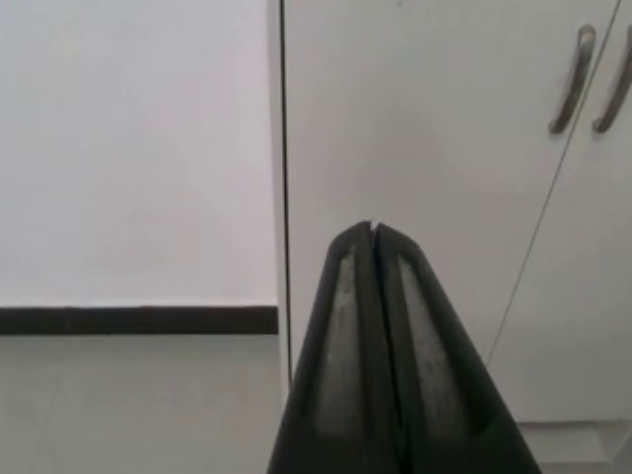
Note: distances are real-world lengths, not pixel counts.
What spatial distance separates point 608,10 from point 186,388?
0.83 meters

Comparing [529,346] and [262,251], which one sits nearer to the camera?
[529,346]

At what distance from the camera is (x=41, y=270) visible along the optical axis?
1010 mm

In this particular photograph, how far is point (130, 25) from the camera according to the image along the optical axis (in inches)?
29.49

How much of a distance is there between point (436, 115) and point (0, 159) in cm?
63.8

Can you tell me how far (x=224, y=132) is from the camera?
2.774ft

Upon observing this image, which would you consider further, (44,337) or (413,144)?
(44,337)

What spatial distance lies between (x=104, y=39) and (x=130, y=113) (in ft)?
0.33

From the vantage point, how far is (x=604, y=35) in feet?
1.56

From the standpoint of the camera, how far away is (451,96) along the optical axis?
1.644 ft

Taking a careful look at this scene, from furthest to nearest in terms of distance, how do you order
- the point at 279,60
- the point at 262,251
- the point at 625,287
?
the point at 262,251, the point at 625,287, the point at 279,60

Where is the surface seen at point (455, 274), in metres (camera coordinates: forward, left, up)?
(0.646, -0.143, -0.038)

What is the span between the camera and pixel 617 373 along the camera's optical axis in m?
0.79

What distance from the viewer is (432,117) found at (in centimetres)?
51.2

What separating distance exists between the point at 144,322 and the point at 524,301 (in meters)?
0.67

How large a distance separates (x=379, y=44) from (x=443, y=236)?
213 millimetres

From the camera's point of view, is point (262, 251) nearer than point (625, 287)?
No

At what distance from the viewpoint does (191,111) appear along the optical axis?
32.49 inches

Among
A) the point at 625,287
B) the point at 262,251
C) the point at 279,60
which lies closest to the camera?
the point at 279,60

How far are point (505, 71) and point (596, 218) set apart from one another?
204mm

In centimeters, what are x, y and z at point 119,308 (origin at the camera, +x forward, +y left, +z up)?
(106.7, 33.5, -12.2)

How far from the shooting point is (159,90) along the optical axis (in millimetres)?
804

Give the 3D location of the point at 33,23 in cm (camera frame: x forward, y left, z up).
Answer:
(74.7, 33.0, 24.8)
